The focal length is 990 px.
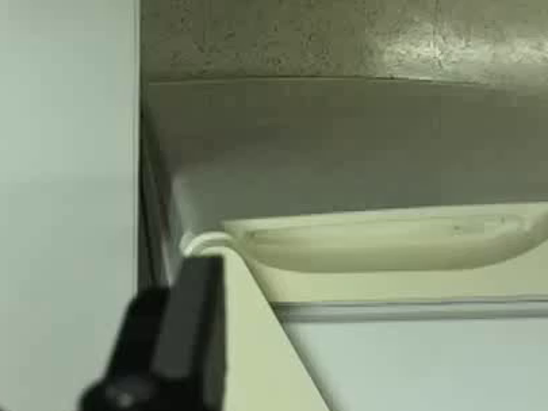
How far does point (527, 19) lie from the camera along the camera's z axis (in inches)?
49.37

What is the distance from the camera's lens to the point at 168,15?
119.4cm

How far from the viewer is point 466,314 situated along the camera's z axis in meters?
0.467

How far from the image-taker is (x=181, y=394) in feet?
0.384

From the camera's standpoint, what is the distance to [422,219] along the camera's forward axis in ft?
1.579

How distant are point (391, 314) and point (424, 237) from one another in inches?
1.75

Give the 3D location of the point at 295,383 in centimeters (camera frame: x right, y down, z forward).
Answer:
(1.0, 8.0, 45.0)

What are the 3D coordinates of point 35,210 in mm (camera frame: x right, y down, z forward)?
(-114, 2, 484)

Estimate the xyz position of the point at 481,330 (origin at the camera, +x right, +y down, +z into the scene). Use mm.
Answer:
(98, 59, 464)

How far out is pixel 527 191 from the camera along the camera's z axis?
20.79 inches

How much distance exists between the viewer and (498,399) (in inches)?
18.54

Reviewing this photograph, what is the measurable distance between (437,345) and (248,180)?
13.9 centimetres

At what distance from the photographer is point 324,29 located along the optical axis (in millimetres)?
1222

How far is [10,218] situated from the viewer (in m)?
0.483

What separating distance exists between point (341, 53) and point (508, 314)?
31.48 inches
